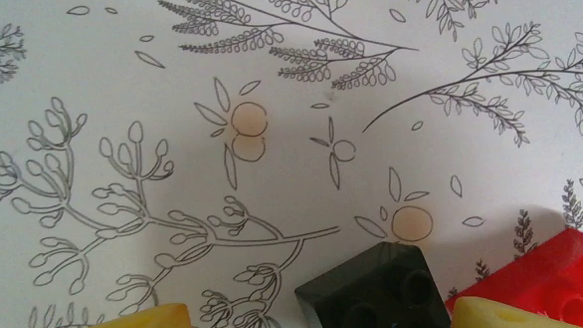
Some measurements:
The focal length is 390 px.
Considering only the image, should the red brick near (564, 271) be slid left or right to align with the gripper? left
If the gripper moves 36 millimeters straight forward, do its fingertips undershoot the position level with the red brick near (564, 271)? no
